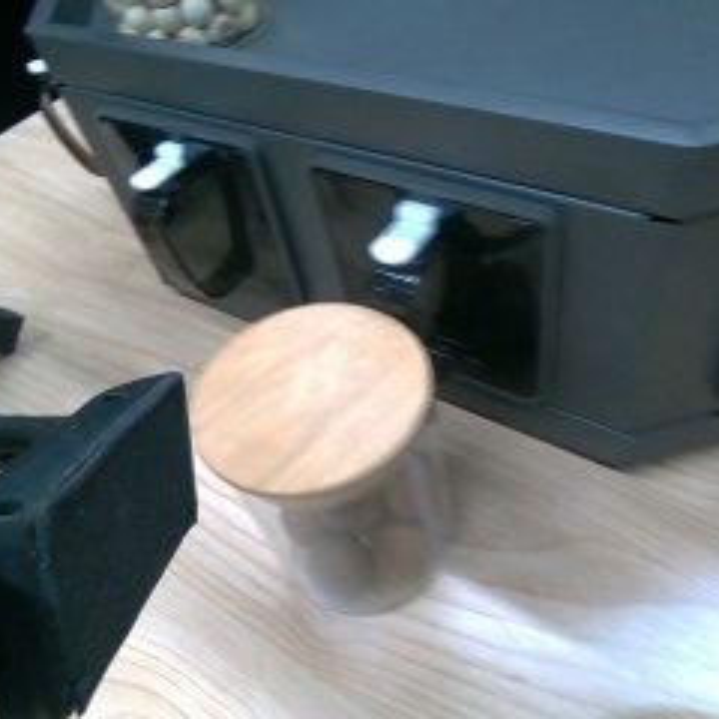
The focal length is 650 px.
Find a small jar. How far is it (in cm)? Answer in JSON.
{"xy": [328, 450], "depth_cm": 16.5}
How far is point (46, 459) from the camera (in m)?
0.071
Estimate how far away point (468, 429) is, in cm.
26.8
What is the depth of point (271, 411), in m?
0.176
